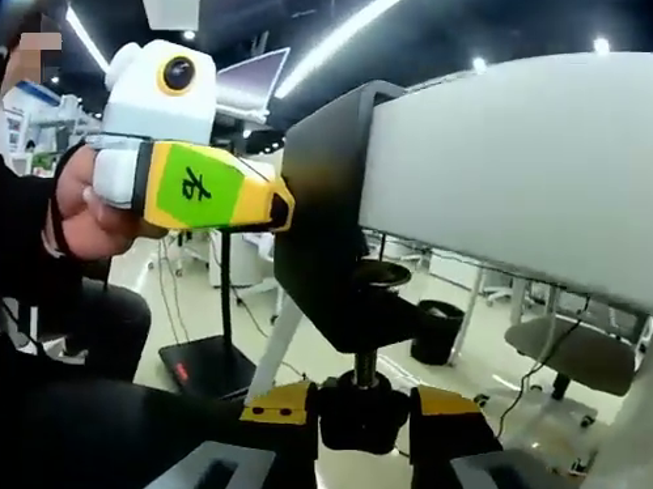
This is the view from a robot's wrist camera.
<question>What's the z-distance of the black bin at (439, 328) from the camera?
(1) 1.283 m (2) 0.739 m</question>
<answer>1</answer>
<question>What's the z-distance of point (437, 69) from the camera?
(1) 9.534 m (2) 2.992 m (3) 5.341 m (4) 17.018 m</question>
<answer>2</answer>
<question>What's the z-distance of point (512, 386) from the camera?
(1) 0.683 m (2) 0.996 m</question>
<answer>2</answer>
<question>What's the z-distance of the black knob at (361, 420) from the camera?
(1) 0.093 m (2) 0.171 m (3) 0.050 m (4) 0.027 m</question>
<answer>1</answer>
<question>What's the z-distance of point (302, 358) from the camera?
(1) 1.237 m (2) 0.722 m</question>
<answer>1</answer>
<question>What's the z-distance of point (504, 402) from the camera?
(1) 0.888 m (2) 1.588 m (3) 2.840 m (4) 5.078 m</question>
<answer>1</answer>
